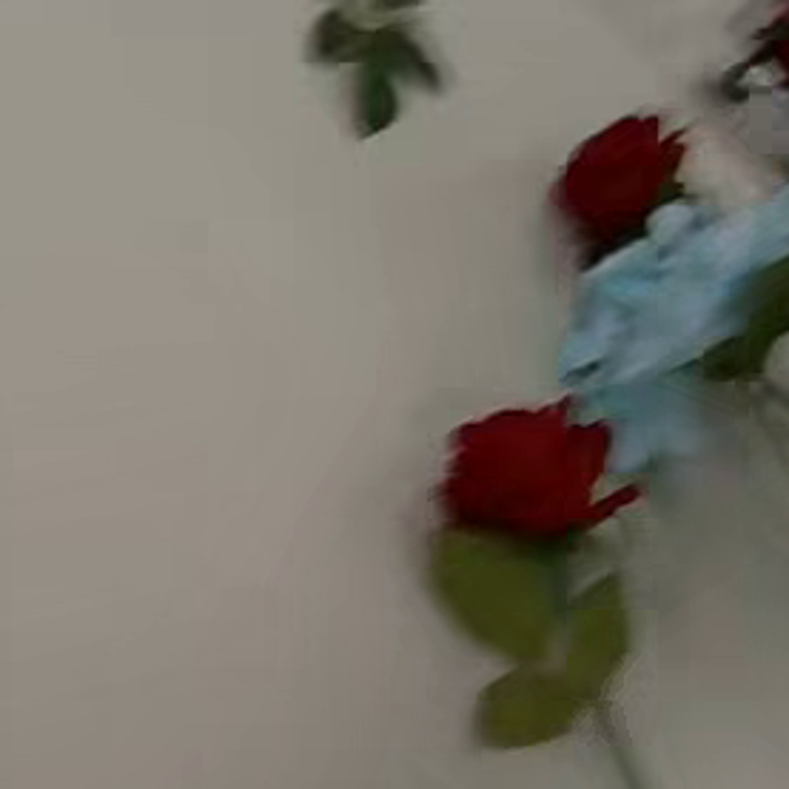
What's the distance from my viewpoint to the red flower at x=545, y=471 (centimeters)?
48.8 cm, roughly.
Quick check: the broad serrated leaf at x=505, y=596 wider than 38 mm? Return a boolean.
True
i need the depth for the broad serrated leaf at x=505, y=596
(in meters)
Roughly 0.511 m.
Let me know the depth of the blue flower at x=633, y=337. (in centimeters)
About 56.1 cm.
